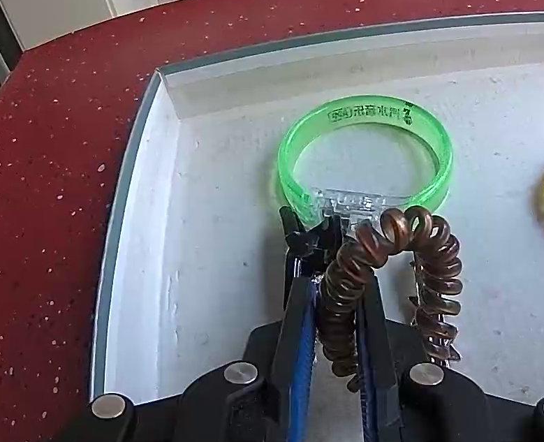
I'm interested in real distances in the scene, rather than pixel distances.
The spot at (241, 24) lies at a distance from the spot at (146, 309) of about 22.8 centimeters.
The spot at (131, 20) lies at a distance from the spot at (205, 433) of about 37.0 centimeters.
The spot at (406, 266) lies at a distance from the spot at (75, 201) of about 17.5 centimeters.
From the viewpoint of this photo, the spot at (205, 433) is 6.9 centimeters away.
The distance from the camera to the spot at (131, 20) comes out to 34.6 centimeters.
